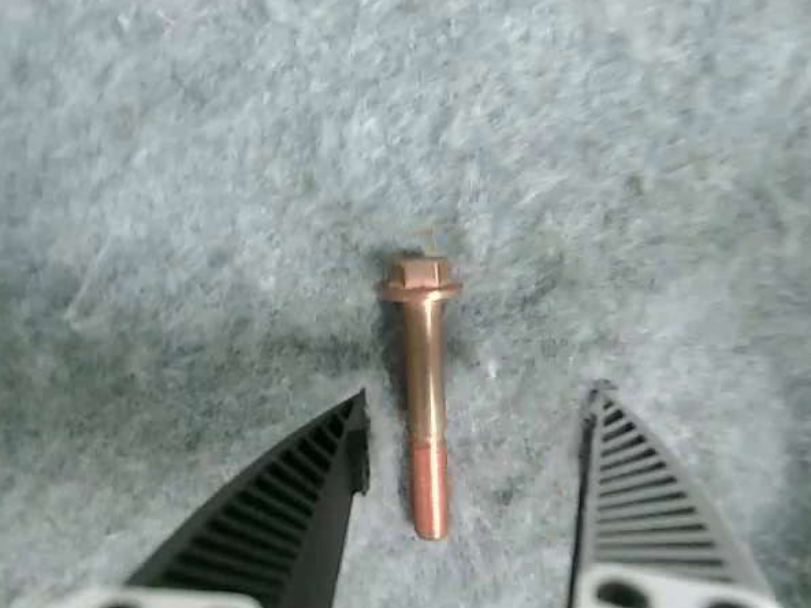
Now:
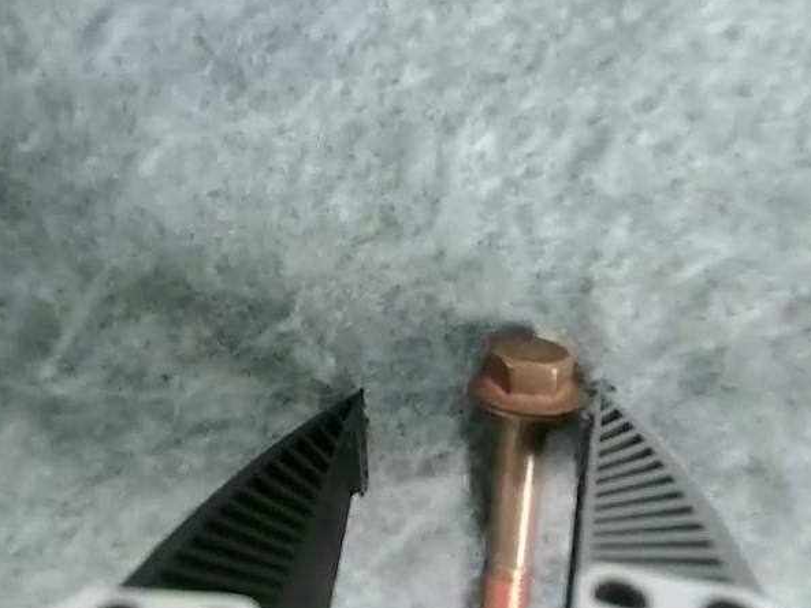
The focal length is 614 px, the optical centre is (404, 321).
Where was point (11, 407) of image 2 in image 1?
[38, 353]
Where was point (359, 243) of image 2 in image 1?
[290, 201]
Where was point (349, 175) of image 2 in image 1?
[279, 154]
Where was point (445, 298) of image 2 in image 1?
[355, 235]
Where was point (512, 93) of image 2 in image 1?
[384, 90]
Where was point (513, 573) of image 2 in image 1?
[429, 439]
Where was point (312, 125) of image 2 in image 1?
[251, 123]
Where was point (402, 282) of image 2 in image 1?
[323, 227]
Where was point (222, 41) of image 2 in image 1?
[188, 76]
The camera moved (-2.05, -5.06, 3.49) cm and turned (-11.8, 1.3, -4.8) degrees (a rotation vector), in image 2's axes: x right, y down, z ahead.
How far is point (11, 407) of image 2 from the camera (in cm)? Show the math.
Same point in image 1: (38, 353)
Lens distortion: small
Corrected for the turn = (38, 353) rotated by (11.8, -1.3, 4.8) degrees = (17, 193)
Shift in y = 193 - 407 = -214 px
Pixels from centre = 193 - 321 = -128 px
Depth = (focal length * move down - pixels from centre * move ahead) / shift = (614 * (-5.06) - (-128) * 3.49) / (-214) = (-3106.84 - (-446.72)) / (-214) = -2660.12 / (-214) = 12.4 cm
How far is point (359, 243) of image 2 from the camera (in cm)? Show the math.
Same point in image 1: (290, 201)
Lens distortion: small
Corrected for the turn = (290, 201) rotated by (11.8, -1.3, 4.8) degrees = (284, 51)
Shift in y = 51 - 243 = -192 px
Pixels from centre = 51 - 321 = -270 px
Depth = (focal length * move down - pixels from centre * move ahead) / shift = (614 * (-5.06) - (-270) * 3.49) / (-192) = (-3106.84 - (-942.3)) / (-192) = -2164.54 / (-192) = 11.3 cm
